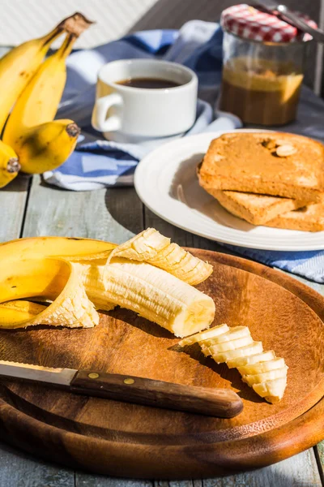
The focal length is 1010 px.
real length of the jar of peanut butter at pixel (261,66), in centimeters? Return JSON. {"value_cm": 11.2}
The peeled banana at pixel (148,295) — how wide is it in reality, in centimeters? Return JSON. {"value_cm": 3.2}
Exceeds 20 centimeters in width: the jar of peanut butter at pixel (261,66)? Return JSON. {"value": false}
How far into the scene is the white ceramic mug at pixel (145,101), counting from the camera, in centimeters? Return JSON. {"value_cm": 89.1}
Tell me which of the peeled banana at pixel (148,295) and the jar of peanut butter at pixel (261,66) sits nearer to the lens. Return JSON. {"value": "peeled banana"}
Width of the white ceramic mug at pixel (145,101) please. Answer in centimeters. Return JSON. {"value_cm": 9.2}
